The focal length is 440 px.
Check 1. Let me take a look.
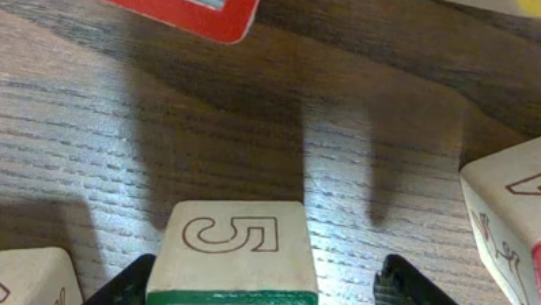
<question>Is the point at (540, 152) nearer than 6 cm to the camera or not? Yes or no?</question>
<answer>No.</answer>
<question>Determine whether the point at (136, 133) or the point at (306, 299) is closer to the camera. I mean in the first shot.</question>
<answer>point at (306, 299)</answer>
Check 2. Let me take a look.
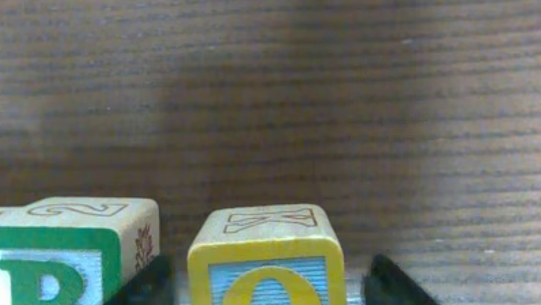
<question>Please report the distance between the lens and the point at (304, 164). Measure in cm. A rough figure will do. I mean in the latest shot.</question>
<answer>11</answer>
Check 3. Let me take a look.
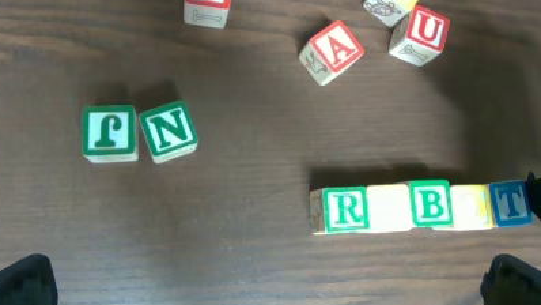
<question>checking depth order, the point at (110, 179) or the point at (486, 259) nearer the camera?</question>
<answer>point at (110, 179)</answer>
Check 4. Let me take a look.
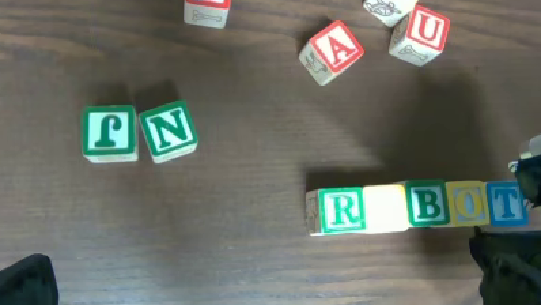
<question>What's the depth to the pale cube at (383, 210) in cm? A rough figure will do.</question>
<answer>29</answer>
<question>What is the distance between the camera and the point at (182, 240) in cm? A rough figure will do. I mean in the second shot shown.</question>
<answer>12</answer>
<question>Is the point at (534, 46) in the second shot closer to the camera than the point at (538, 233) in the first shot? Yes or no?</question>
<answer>No.</answer>
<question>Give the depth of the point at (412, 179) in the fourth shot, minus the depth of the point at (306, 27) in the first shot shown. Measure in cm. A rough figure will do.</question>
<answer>24</answer>
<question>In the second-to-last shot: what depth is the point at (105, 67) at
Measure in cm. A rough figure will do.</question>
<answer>30</answer>
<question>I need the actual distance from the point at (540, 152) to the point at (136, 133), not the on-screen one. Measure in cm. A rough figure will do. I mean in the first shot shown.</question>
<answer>9</answer>
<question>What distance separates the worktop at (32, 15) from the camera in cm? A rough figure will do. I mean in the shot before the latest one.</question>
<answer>29</answer>
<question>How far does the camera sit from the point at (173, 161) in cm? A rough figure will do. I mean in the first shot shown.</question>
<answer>10</answer>
